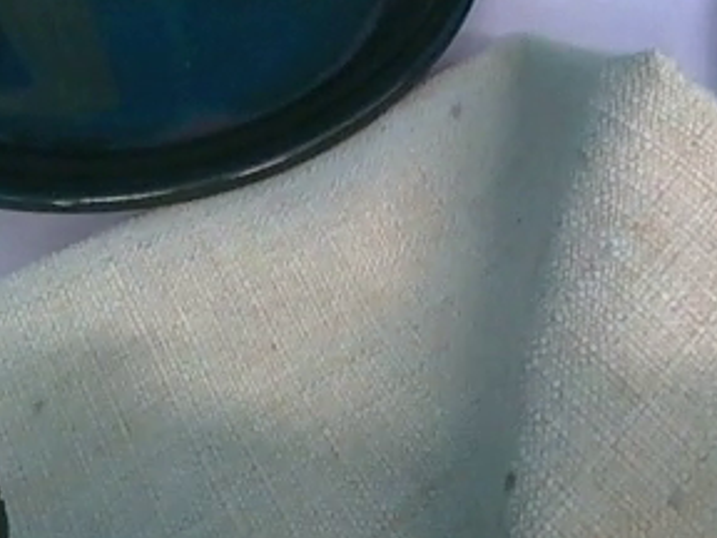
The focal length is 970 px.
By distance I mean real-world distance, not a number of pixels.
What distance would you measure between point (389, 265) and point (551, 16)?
0.284ft

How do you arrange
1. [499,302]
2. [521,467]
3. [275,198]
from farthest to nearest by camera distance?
[275,198], [499,302], [521,467]

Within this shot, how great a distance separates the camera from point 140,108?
18.5 cm

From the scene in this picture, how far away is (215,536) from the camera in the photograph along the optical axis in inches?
5.25

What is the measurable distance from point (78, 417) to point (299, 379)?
32 mm

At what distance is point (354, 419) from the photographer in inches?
5.47

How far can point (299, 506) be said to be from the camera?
13.2 centimetres

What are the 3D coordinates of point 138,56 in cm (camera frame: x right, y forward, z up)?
(-4.4, 19.4, 4.2)

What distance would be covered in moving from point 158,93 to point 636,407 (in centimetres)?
11.3

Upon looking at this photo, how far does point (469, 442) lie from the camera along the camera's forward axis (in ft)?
0.429

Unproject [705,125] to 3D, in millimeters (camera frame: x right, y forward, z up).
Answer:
(44, 119, 18)

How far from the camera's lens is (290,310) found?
149 millimetres

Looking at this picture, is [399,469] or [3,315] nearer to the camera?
[399,469]

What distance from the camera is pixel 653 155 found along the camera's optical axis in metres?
0.119

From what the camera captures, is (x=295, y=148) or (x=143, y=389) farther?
(x=295, y=148)

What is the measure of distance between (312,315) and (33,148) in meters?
0.063

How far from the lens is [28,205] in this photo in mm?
165

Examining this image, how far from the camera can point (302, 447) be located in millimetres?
138

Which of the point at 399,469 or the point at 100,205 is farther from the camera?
the point at 100,205

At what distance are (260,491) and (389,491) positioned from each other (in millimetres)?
18

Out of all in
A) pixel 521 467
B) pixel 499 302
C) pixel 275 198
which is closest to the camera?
pixel 521 467

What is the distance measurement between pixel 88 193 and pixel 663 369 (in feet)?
0.321

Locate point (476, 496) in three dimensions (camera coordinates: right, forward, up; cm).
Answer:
(1.5, 12.3, -2.8)
